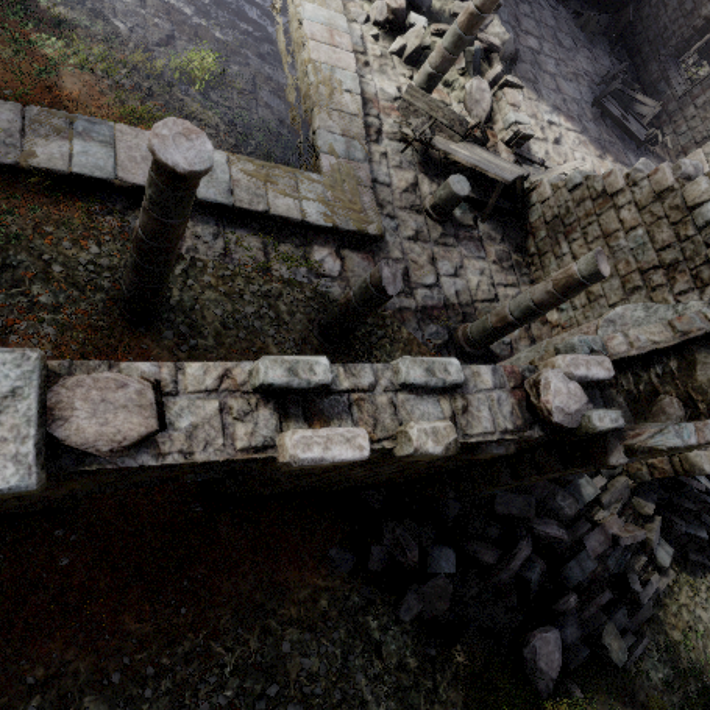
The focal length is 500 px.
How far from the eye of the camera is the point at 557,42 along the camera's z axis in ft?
63.3

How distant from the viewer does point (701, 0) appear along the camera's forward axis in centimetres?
1989

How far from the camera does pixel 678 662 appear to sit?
1036 cm

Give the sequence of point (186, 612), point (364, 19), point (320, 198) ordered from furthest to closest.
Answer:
point (364, 19) → point (320, 198) → point (186, 612)

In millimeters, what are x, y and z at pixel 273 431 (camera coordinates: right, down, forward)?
(-591, 555, 3511)

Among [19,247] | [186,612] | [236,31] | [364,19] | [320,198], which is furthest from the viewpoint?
[364,19]

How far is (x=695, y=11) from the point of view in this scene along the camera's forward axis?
65.8 ft

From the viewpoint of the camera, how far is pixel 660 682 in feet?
32.4

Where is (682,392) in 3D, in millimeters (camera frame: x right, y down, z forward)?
(3311, 403, 5357)

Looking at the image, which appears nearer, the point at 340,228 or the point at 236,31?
the point at 340,228

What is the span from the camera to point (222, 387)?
3458 millimetres

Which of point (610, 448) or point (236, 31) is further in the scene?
point (236, 31)

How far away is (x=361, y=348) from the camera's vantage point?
976 cm

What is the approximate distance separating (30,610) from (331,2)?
14378 mm

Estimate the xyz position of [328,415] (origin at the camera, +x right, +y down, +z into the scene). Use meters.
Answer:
(-0.21, 0.47, 3.77)

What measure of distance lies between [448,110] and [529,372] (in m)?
10.2

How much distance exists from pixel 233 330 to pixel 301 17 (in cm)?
853

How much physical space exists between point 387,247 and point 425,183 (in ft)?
8.10

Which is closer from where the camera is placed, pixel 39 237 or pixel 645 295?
pixel 39 237

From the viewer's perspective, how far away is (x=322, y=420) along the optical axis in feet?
12.2

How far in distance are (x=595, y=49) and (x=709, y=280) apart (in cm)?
1501

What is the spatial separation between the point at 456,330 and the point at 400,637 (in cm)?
634

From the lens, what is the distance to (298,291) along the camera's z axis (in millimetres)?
9618
